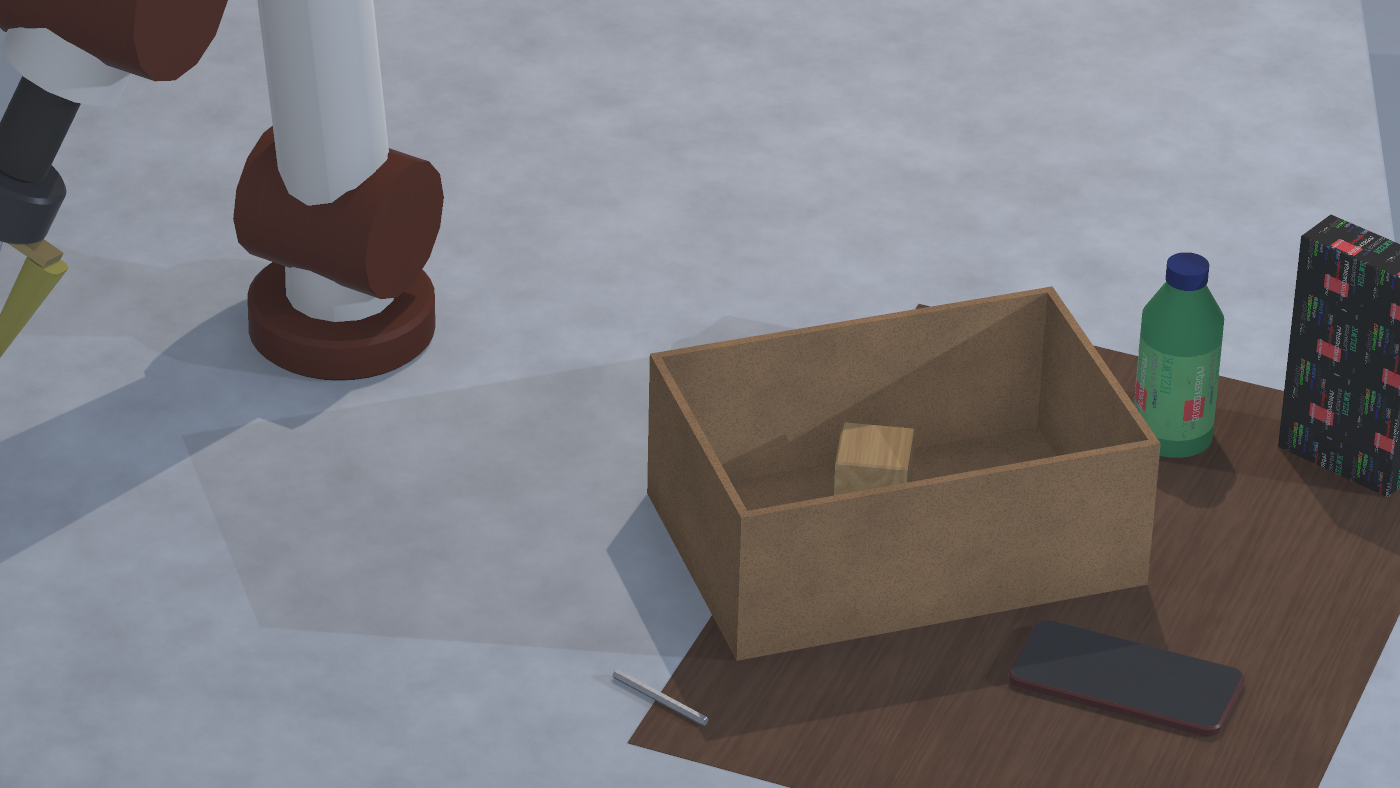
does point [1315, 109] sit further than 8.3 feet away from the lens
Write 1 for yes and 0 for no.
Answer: 1
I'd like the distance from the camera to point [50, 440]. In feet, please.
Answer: 11.4
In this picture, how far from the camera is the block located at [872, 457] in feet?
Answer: 11.1
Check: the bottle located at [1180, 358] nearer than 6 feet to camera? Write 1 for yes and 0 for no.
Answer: 0
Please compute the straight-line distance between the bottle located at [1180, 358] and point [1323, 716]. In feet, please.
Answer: 1.0
